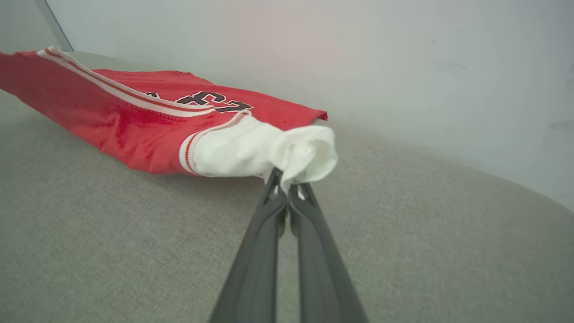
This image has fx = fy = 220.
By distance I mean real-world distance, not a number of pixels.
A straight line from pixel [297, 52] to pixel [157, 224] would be 41.8 centimeters long.
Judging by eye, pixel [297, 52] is 46.5 centimeters from the camera.
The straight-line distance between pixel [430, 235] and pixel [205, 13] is 59.2 centimeters.
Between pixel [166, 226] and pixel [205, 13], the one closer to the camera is pixel [166, 226].
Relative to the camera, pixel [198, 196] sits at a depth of 22.2 centimeters.
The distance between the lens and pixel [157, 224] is 19.8 centimeters.
